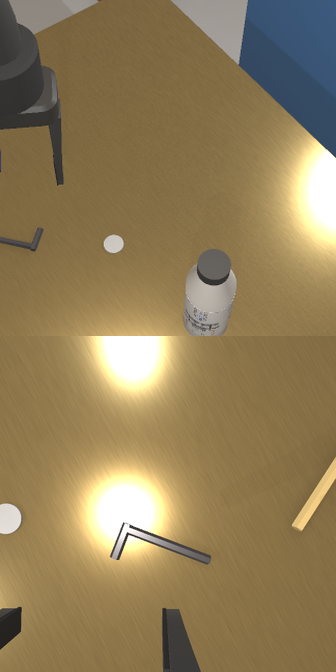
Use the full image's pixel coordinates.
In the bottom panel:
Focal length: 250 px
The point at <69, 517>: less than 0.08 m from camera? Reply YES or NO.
NO

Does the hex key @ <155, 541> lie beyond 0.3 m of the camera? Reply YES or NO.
NO

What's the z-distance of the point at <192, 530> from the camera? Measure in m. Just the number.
0.192

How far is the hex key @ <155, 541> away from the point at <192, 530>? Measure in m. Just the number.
0.030

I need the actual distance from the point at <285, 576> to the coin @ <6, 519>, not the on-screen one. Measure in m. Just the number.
0.213

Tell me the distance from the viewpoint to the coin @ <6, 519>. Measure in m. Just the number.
0.181

